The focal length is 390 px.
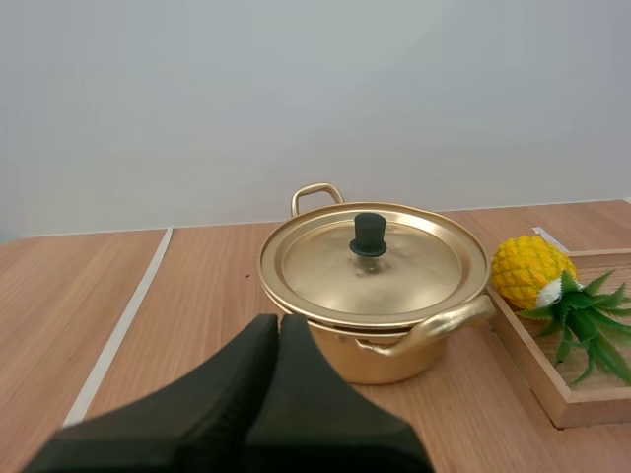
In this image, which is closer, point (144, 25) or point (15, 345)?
point (15, 345)

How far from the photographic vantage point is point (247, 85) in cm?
41.1

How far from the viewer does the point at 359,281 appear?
257mm

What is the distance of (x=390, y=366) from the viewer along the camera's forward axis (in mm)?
251

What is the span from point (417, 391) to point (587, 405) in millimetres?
102

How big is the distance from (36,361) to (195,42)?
1.058 ft

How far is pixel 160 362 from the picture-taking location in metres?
0.297

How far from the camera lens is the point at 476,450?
0.750ft

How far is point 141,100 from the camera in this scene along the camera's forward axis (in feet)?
1.344

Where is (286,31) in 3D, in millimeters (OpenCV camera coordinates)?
(-37, -208, 387)

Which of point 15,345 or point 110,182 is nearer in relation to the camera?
point 15,345

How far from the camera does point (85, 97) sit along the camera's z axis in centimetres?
40.3

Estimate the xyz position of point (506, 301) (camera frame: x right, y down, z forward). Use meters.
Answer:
(0.152, 0.054, 0.315)

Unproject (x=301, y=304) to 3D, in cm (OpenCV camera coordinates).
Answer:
(-1.3, 4.4, 24.2)

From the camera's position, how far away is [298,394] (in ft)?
0.226

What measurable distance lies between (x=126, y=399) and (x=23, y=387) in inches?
3.23

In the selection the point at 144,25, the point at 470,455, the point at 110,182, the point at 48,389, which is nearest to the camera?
the point at 470,455

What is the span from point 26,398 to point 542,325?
0.391 m

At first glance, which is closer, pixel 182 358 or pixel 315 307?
pixel 315 307

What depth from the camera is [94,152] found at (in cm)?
43.4

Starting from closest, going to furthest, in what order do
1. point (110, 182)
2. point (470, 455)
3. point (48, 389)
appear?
point (470, 455) → point (48, 389) → point (110, 182)

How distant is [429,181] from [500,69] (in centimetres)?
14.7

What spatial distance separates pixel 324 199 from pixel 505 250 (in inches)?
9.32
